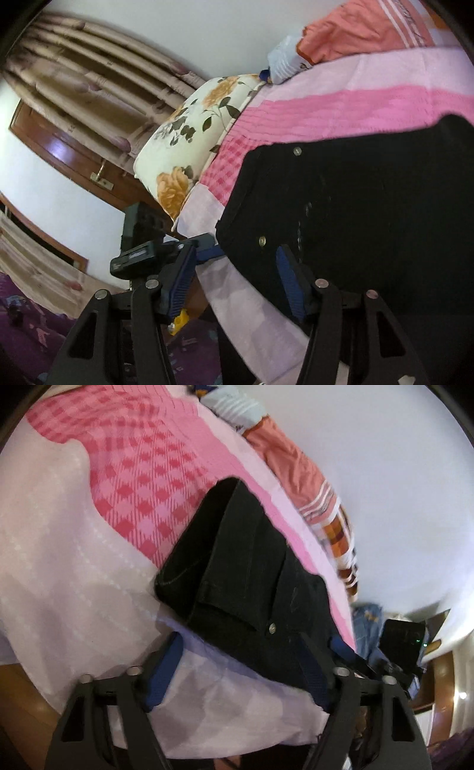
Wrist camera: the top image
the pants @ <370, 207> depth estimate (mm):
124
nearer to lens (pixel <227, 315> / pixel <165, 62>):
pixel <227, 315>
camera range to pixel <194, 132> (mm):
590
d(pixel <343, 146>, the pants @ <370, 207>) (mm):
76
pixel <235, 122> behind pixel <321, 291> (depth) (mm):
487
closer: pixel <391, 224> or pixel <343, 146>:
pixel <391, 224>
distance pixel <235, 122> to pixel <194, 132> (mm):
145
